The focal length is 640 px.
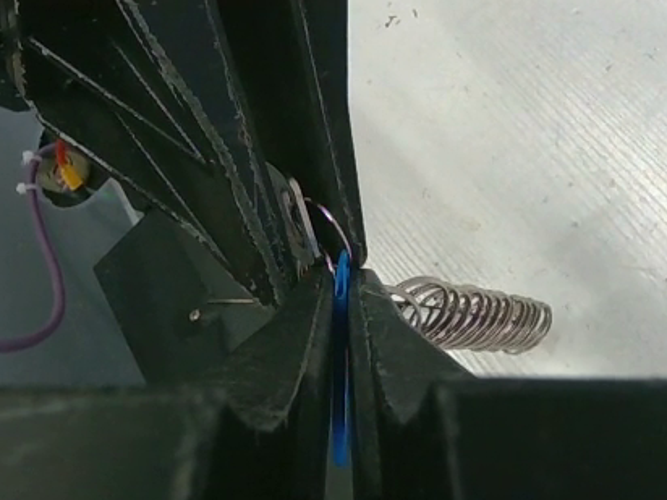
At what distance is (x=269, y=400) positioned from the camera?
0.07m

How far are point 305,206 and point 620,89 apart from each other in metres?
0.23

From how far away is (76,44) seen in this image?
13.6 cm

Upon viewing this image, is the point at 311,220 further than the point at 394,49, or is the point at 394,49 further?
the point at 394,49

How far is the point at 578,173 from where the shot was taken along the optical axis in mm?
316

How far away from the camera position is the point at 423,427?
1.65 inches

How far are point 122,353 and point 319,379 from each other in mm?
376

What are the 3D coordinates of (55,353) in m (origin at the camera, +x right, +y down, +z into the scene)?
(-0.198, 0.074, 0.467)

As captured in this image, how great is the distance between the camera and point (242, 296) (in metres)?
0.40

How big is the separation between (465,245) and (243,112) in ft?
0.76

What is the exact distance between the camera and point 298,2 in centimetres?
12.5

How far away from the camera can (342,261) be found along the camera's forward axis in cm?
14.0

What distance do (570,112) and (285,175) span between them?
0.739ft

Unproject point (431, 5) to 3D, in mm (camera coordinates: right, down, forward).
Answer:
(59, -146, 370)

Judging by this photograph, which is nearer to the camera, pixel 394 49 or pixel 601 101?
pixel 601 101

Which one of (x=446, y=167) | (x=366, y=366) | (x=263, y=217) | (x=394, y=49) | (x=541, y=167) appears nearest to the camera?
(x=366, y=366)

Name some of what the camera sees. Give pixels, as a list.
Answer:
- key (342, 382)

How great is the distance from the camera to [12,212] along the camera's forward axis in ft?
1.69
